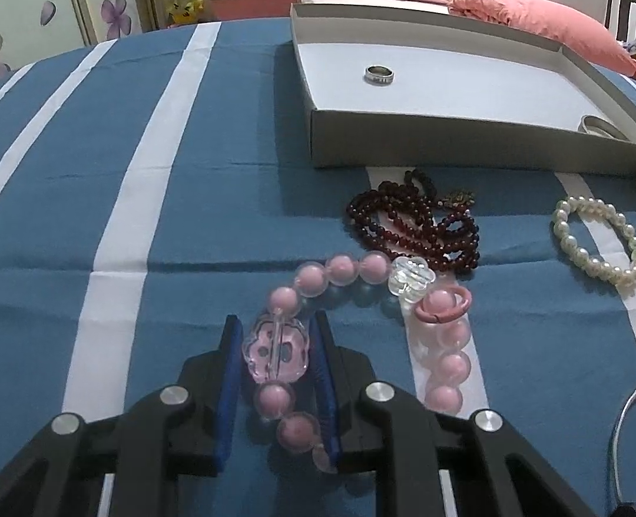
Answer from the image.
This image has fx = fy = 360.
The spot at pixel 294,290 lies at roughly 0.138m from the camera.
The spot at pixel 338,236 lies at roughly 0.157m from the camera.
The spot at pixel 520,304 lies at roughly 0.140m from the camera.
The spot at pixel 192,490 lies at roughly 0.094m from the camera.
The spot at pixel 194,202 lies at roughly 0.167m from the camera.
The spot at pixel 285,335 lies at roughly 0.122m from the camera.
